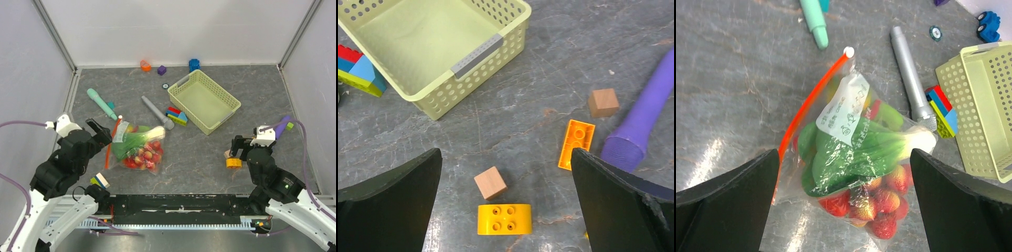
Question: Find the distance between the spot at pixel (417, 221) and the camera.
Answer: The spot at pixel (417, 221) sits about 0.11 meters away.

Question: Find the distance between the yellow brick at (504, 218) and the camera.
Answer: Looks like 0.25 meters.

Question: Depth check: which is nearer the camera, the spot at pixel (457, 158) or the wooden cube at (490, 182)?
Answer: Should be the wooden cube at (490, 182).

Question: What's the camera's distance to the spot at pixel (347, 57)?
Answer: 0.37 meters, roughly.

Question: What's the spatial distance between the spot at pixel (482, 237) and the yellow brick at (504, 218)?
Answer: It comes to 0.05 meters.

